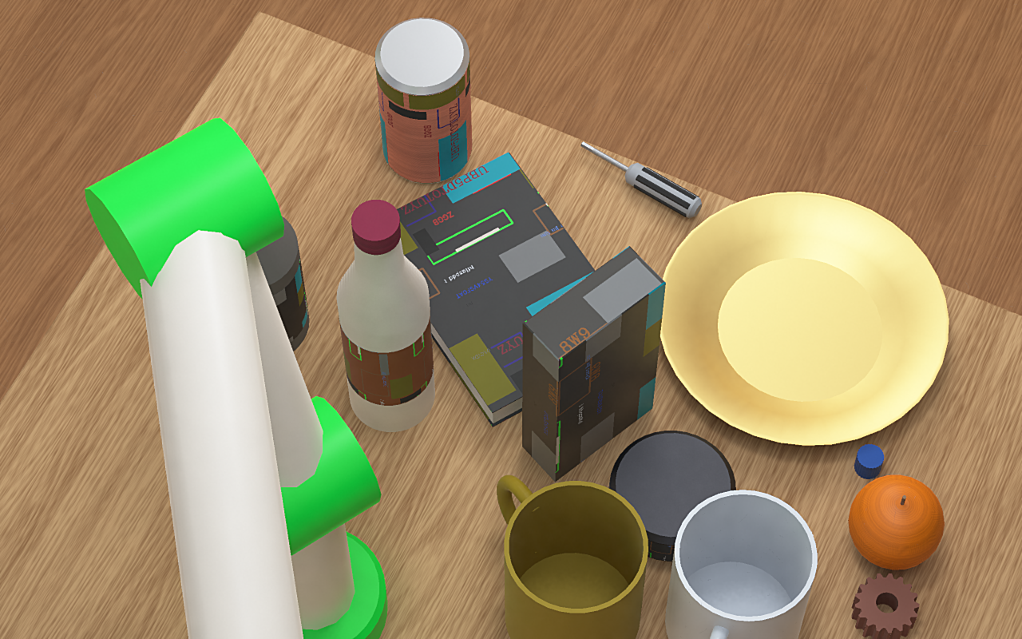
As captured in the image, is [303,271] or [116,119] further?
[116,119]

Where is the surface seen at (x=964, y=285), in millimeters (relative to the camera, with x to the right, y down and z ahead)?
(458, -34, 2458)

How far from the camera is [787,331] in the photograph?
172.0cm

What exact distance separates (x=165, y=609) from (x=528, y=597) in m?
0.267

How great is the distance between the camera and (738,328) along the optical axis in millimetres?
1721

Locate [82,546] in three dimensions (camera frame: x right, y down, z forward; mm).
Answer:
(-289, 154, 1645)

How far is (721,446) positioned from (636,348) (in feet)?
0.425

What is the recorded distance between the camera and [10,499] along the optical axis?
1.662 meters

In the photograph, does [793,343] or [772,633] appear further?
[793,343]

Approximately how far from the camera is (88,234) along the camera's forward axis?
249.0 centimetres

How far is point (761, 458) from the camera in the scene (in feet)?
5.498

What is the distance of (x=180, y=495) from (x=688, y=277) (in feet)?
1.925

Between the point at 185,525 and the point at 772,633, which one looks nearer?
the point at 185,525

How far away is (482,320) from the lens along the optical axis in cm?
170.4

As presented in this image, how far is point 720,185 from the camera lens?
8.259 feet

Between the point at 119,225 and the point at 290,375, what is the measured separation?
16.1 centimetres

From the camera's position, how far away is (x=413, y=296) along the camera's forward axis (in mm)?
1560
